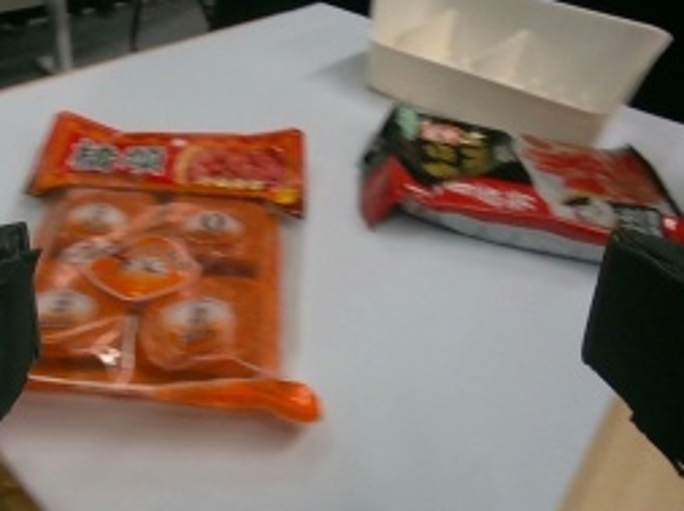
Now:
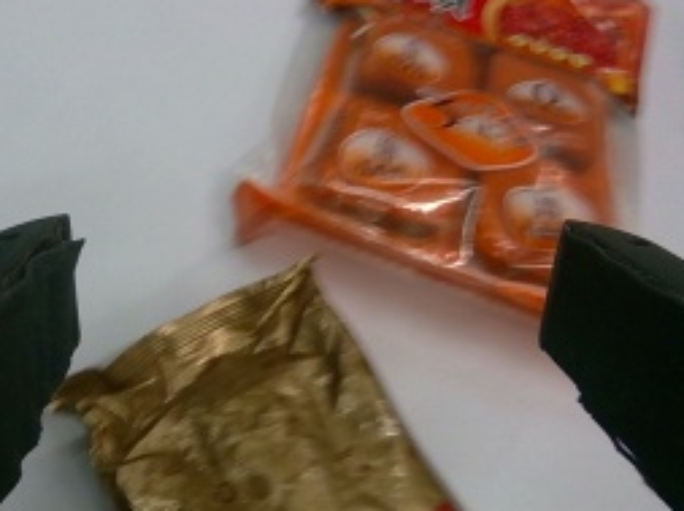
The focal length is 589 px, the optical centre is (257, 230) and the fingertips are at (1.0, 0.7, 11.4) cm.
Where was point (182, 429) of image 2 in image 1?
out of view
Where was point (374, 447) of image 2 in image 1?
out of view
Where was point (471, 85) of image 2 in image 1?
[149, 229]
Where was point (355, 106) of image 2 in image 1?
[45, 274]
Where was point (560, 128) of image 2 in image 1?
[223, 246]
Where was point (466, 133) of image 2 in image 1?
[131, 273]
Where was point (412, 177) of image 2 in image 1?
[78, 322]
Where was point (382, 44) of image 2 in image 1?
[74, 215]
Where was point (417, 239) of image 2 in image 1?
[88, 371]
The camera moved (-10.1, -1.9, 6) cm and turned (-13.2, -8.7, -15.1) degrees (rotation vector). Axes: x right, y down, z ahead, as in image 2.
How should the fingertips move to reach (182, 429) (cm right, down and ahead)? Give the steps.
Match in image 1: out of view, so can't triangulate
Depth ≈ 15.8 cm
Right of the camera = (x - centre x) · depth / focal length = (182 - 257) · 15.8 / 589 = -2.0 cm
Down from the camera = (y - centre y) · depth / focal length = (429 - 230) · 15.8 / 589 = 5.3 cm
Offset = (right, down, depth) - fingertips = (-2.0, 5.3, 15.8) - (1.0, 0.7, 11.4) = (-3.0, 4.6, 4.4) cm
Between the fingers? no
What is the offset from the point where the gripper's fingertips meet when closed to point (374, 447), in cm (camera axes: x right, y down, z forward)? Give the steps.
Match in image 1: out of view, so can't triangulate
Depth ≈ 15.8 cm
Right of the camera = (x - centre x) · depth / focal length = (374 - 257) · 15.8 / 589 = 3.1 cm
Down from the camera = (y - centre y) · depth / focal length = (447 - 230) · 15.8 / 589 = 5.8 cm
Offset = (right, down, depth) - fingertips = (3.1, 5.8, 15.8) - (1.0, 0.7, 11.4) = (2.1, 5.1, 4.4) cm
Between the fingers? no
